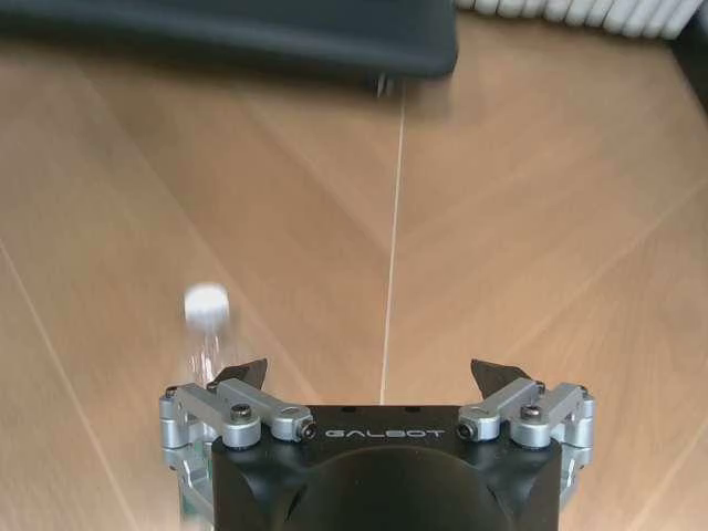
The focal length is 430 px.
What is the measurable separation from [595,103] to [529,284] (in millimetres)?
344

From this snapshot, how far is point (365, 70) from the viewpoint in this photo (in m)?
0.462

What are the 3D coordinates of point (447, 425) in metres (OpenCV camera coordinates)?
(0.031, 0.049, 0.136)

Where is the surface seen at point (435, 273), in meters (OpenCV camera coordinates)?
(0.083, 0.005, 0.413)

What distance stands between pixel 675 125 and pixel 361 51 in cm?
45.8

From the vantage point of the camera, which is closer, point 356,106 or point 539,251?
point 539,251

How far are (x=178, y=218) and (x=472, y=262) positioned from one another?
0.288m

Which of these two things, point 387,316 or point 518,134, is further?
point 518,134

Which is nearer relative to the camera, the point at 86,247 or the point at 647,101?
the point at 86,247

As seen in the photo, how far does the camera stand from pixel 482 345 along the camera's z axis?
1.240 ft

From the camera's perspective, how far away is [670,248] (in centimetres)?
46.5

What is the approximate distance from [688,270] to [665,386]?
14.9 cm

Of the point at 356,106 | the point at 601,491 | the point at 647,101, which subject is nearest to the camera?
the point at 601,491

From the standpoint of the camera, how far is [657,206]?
0.499 m

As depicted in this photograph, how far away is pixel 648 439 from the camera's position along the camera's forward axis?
0.349m

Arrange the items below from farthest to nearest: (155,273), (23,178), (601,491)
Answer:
(23,178) → (155,273) → (601,491)

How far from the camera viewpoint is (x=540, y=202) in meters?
0.480

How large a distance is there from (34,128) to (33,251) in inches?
6.50

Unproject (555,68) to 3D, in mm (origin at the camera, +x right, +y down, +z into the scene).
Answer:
(304, -295, 628)

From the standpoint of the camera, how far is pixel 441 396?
1.146 ft

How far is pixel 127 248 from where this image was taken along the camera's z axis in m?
0.390

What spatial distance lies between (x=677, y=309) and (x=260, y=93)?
1.675 ft

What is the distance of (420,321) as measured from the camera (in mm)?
384
